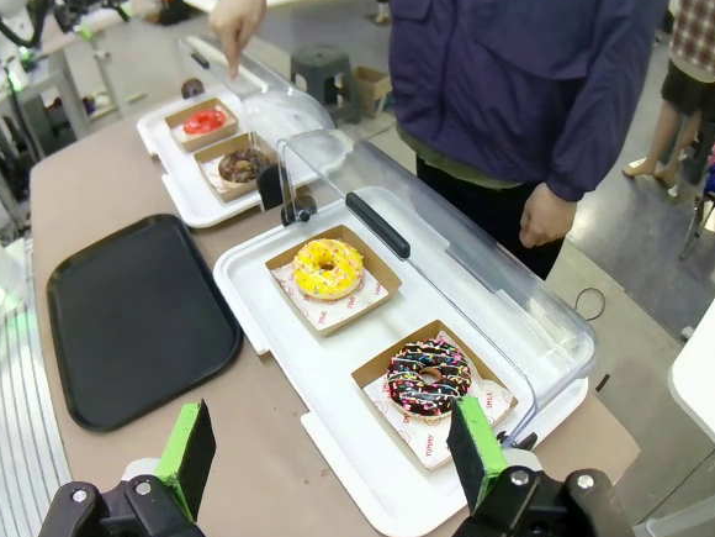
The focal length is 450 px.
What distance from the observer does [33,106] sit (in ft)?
6.729

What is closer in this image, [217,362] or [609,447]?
[609,447]

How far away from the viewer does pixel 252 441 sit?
0.463 metres

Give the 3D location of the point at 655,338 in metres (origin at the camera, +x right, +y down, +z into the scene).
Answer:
(1.160, 0.274, 1.457)

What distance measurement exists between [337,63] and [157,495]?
8.387ft

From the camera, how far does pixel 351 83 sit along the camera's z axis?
2.475 meters

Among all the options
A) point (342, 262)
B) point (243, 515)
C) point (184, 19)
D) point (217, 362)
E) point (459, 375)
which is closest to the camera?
point (243, 515)

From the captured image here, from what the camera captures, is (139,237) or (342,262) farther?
(139,237)

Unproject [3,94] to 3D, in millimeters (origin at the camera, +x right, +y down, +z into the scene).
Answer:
(-1767, -865, 1594)

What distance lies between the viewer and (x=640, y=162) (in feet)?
7.021

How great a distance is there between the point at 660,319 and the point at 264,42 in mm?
3299

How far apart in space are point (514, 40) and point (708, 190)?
1775 millimetres

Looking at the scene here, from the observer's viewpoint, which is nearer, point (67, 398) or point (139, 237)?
point (67, 398)

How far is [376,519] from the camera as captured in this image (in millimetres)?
384

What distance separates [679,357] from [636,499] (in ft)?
3.049

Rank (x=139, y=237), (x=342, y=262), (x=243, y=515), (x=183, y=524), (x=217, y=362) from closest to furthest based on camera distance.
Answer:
(x=183, y=524)
(x=243, y=515)
(x=217, y=362)
(x=342, y=262)
(x=139, y=237)

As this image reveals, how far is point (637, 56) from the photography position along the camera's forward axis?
40.6 cm

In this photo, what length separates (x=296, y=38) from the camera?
324.2 cm

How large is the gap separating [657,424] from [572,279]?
27.16 inches

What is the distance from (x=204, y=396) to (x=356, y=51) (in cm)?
302.5

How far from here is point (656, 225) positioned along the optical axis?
188.4cm

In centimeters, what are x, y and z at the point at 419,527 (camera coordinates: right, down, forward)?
(5.9, 24.8, 37.5)

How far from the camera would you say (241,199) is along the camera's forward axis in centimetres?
72.3
